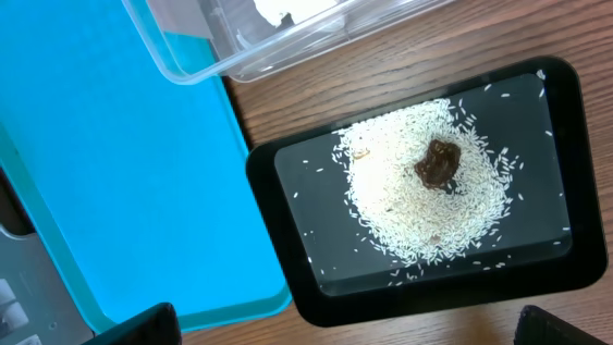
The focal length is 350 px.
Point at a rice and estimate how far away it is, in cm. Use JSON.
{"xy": [412, 213], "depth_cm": 33.0}
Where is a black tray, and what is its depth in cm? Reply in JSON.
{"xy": [550, 246], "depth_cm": 31.7}
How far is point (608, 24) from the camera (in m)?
0.265
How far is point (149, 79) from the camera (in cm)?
35.2
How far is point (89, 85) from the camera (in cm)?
36.8
